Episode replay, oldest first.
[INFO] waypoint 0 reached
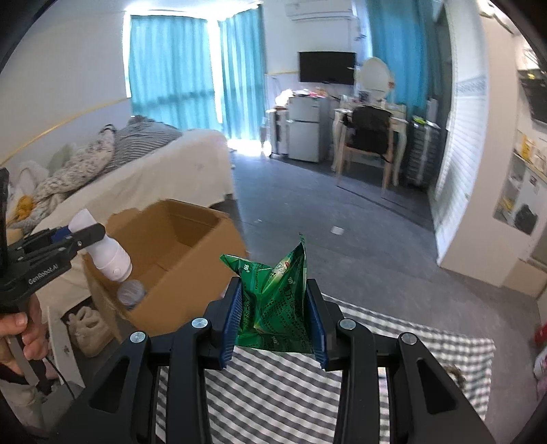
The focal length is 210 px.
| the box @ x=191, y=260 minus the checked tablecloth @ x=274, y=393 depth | 10 cm |
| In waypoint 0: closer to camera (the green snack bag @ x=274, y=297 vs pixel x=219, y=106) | the green snack bag @ x=274, y=297 |
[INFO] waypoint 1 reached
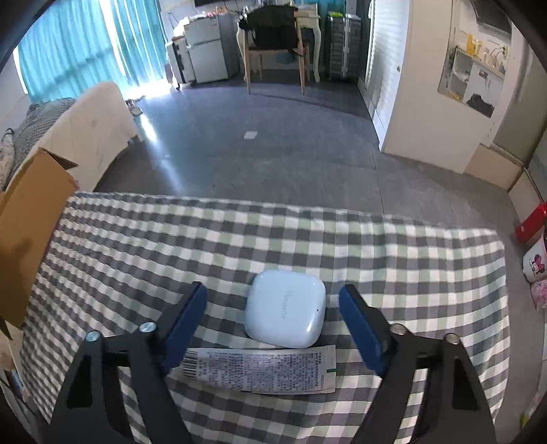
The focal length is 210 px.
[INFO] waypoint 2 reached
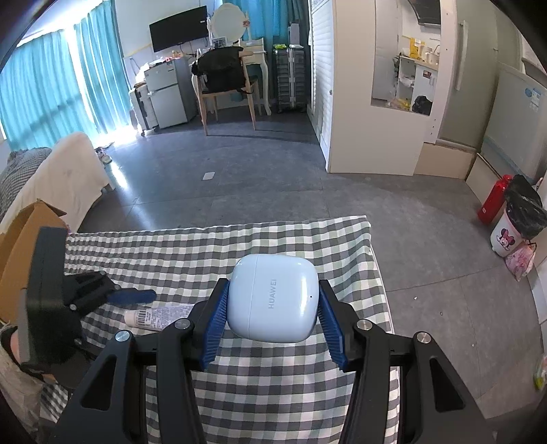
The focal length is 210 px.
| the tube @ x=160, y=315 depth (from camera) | 19 cm |
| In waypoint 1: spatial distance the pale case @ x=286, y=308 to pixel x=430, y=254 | 12 cm |
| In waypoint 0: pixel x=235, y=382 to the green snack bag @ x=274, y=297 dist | 25 cm |
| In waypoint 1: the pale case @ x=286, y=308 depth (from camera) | 12 cm |
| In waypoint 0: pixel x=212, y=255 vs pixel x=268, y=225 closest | pixel x=212, y=255 |
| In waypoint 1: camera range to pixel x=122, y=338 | 6 cm |
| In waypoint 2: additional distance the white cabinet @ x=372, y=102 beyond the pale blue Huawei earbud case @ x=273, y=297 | 74 cm |
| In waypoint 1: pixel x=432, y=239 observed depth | 14 cm |
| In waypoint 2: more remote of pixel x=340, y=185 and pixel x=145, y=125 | pixel x=145, y=125 |
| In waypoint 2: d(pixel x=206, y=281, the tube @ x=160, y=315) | 7 cm |
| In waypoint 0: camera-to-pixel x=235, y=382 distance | 25 cm |
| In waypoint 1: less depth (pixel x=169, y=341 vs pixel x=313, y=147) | pixel x=169, y=341 |
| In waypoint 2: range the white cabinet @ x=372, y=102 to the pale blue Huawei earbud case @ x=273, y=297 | 112 cm |
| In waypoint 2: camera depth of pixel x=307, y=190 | 110 cm |
